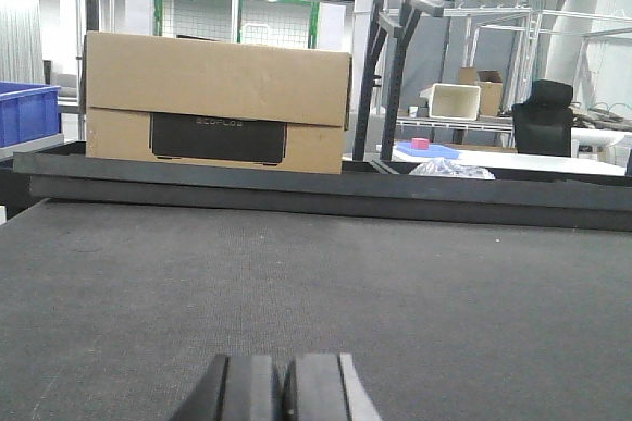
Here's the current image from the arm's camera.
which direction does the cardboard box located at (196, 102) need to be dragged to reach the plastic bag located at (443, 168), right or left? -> right
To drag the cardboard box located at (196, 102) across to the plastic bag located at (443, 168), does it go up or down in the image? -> down
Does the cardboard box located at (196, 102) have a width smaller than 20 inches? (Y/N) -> Y
